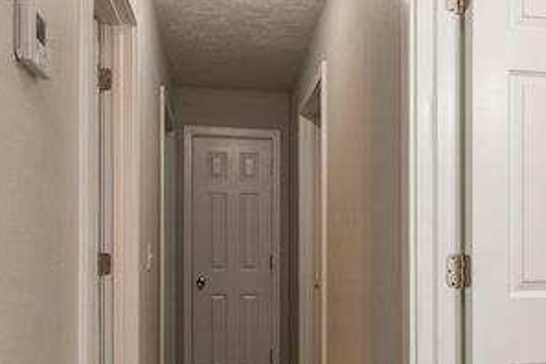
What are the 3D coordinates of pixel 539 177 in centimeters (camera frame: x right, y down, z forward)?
(72, -1, 160)

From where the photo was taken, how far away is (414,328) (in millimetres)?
1564

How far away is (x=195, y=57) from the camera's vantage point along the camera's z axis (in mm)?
4051

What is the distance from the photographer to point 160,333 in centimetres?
344

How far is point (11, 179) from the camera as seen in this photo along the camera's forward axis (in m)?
1.05

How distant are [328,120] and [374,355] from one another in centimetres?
136

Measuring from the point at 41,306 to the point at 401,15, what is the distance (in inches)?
48.4

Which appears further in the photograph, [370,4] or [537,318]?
[370,4]

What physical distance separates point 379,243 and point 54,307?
3.51ft

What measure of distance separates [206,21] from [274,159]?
155 cm

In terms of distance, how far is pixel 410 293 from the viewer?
5.18 ft

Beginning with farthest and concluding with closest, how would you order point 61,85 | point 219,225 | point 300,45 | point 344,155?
point 219,225, point 300,45, point 344,155, point 61,85

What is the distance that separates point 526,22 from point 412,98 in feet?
1.18

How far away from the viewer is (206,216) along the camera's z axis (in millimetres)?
4683

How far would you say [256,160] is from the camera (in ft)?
15.7

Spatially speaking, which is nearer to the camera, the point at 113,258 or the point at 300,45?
the point at 113,258

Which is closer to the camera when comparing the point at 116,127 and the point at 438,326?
the point at 438,326

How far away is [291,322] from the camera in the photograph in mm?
4495

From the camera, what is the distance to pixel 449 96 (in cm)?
162

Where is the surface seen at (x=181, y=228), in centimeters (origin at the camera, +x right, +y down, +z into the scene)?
(-69, 37, 462)

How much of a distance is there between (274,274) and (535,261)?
3.23 meters

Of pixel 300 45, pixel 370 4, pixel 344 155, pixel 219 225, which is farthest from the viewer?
pixel 219 225

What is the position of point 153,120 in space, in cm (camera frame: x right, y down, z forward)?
(-61, -31, 319)
